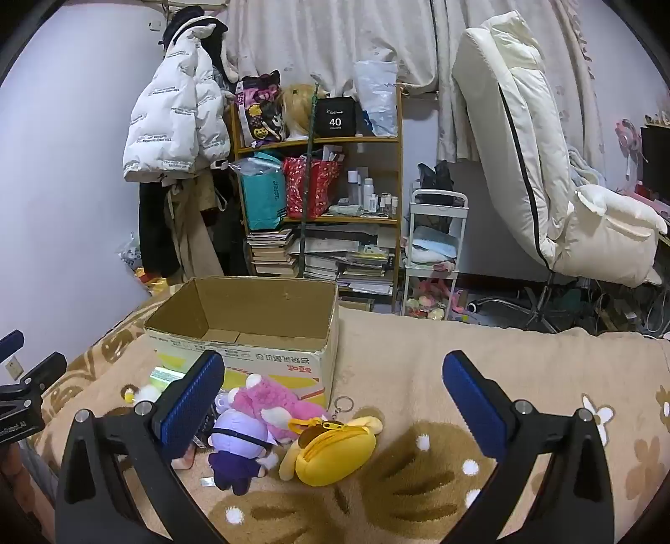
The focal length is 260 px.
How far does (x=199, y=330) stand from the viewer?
0.404 meters

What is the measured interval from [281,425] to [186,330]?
23.6 centimetres

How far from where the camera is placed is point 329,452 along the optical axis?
0.646 ft

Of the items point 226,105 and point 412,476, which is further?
point 226,105

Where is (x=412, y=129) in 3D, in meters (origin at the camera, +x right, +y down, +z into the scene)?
(0.363, -0.693, 1.023)

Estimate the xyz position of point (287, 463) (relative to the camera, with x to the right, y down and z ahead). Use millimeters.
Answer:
(-46, 182, 203)

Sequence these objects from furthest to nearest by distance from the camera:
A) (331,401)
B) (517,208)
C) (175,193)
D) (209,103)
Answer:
(175,193) > (209,103) > (517,208) > (331,401)

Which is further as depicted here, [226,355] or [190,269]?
[190,269]

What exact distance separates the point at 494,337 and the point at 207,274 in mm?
1206

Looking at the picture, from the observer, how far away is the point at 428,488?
7.58 inches

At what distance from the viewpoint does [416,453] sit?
23.5 cm

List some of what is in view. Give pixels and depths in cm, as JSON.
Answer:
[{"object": "yellow zip pouch", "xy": [335, 448], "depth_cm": 20.0}, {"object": "white trolley", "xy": [436, 247], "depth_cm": 89.5}, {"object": "pink plush", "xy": [268, 402], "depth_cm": 23.1}, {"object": "purple doll", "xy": [237, 448], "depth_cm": 21.5}, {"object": "open cardboard box", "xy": [251, 356], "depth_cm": 25.6}, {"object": "cream chair", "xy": [545, 176], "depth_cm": 45.9}]

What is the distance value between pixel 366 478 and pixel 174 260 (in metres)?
1.191

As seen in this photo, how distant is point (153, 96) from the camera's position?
1.954 ft

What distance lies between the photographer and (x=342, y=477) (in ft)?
0.681

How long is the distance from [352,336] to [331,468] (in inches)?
9.91

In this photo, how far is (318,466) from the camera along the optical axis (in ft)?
0.626

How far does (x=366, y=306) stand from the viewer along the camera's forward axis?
1168 millimetres
